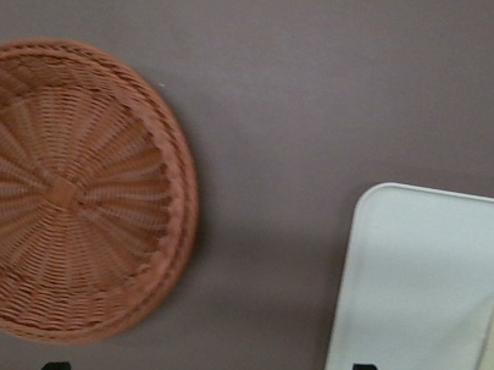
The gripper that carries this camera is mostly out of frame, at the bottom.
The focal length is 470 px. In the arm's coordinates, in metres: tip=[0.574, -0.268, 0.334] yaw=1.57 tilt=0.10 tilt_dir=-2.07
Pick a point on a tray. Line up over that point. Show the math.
Tray: pixel (433, 254)
Where the gripper would land: (266, 230)
Error right in the image ≈ 0.169 m
Error up in the image ≈ -0.024 m
Image right, in the arm's axes = (cos(yaw), sin(yaw)) = (cos(1.57), sin(1.57)) = (0.001, 1.000)
Image up, in the arm's axes = (-sin(yaw), cos(yaw)) = (-1.000, 0.001)
Move = error right * image right + error up * image up = 0.169 * (0.001, 1.000) + (-0.024) * (-1.000, 0.001) = (0.024, 0.169) m
New position = tip + move = (0.574, -0.268) + (0.024, 0.169) = (0.598, -0.099) m
Distance to move = sqrt(0.024^2 + 0.169^2) = 0.171 m
Lined up to begin with (within 0.02 m)? 0.171 >= 0.02, so no
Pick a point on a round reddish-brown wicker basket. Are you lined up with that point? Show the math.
Round reddish-brown wicker basket: pixel (50, 180)
Where the gripper would land: (266, 230)
Error right in the image ≈ -0.223 m
Error up in the image ≈ 0.056 m
Image right, in the arm's axes = (cos(yaw), sin(yaw)) = (cos(1.57), sin(1.57)) = (0.001, 1.000)
Image up, in the arm's axes = (-sin(yaw), cos(yaw)) = (-1.000, 0.001)
Move = error right * image right + error up * image up = -0.223 * (0.001, 1.000) + 0.056 * (-1.000, 0.001) = (-0.056, -0.223) m
New position = tip + move = (0.574, -0.268) + (-0.056, -0.223) = (0.518, -0.491) m
Distance to move = sqrt((-0.056)^2 + (-0.223)^2) = 0.230 m
Lined up (within 0.02 m)? 0.230 >= 0.02, so no
